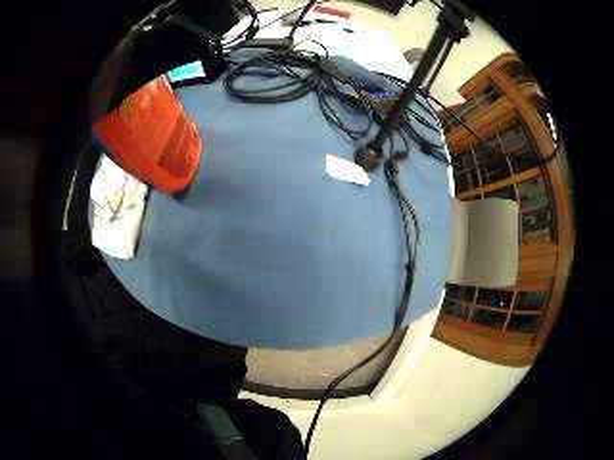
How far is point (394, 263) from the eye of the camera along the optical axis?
0.17 m

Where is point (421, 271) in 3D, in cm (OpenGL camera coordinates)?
(16.3, -7.5, -18.2)

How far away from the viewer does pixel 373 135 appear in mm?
202

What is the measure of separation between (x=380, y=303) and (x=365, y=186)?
5.81 inches

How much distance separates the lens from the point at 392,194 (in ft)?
0.61

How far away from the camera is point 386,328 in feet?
0.50

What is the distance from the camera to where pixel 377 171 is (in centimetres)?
18.9

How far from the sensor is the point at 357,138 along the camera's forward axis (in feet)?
0.62

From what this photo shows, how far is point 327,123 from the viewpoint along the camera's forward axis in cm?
18.6

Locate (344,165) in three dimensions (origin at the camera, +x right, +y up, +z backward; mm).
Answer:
(40, 69, -177)

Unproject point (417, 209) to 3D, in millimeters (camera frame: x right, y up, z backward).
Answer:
(163, 17, -200)

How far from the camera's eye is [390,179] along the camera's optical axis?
0.19m

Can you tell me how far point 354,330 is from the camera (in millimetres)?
147
